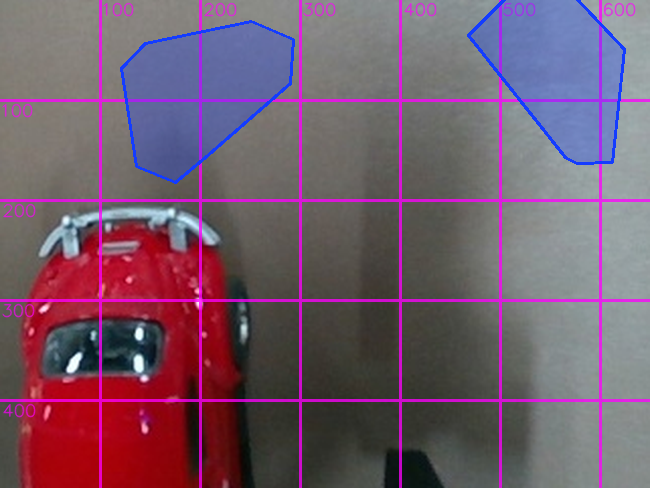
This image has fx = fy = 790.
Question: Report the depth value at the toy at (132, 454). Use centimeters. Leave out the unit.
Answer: 13.2

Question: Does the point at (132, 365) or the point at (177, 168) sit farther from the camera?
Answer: point at (177, 168)

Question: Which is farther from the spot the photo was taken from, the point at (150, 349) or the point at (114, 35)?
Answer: point at (114, 35)

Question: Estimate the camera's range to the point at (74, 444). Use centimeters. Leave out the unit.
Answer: 13.2

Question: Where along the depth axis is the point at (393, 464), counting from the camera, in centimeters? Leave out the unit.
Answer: 14.7

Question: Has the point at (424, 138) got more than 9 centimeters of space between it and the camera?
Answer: Yes

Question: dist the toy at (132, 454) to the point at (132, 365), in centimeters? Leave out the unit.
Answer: 1.5

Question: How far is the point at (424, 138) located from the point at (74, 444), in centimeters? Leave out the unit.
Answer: 8.9

